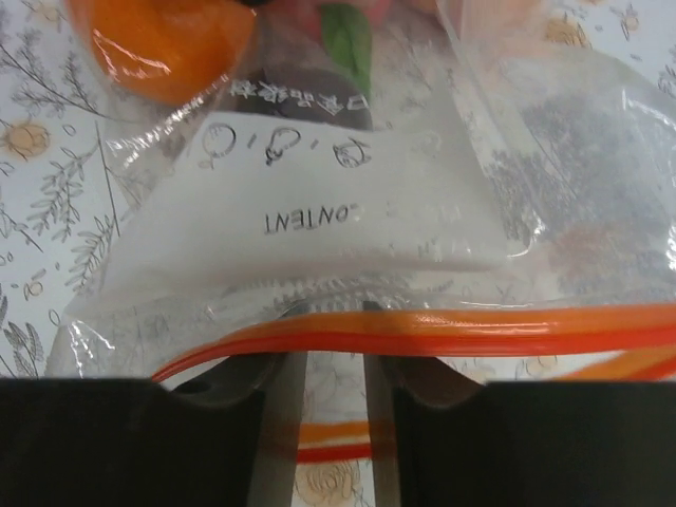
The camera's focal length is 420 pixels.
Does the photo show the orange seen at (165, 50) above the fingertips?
yes
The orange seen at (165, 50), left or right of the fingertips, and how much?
7.2cm to the left
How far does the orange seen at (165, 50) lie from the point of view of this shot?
17.4cm
